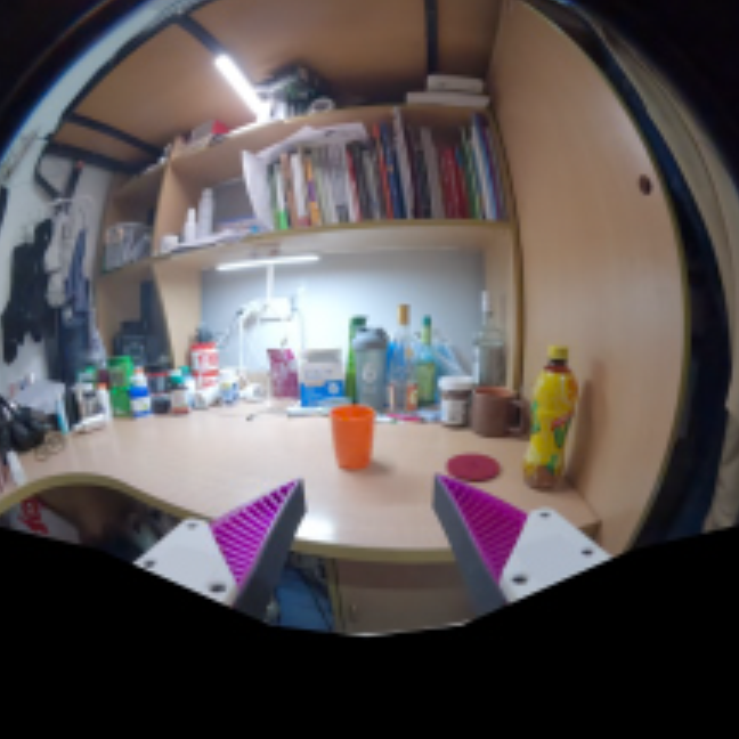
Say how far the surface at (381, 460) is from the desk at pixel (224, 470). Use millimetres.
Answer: 284
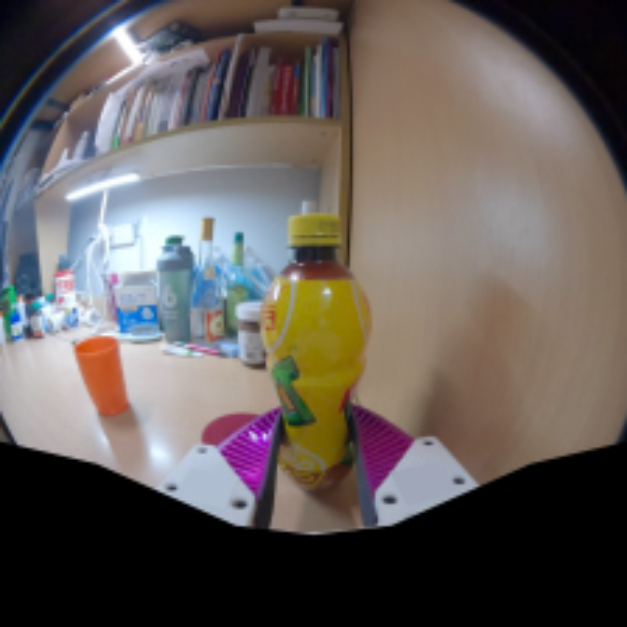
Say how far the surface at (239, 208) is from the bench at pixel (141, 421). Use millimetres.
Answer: 677
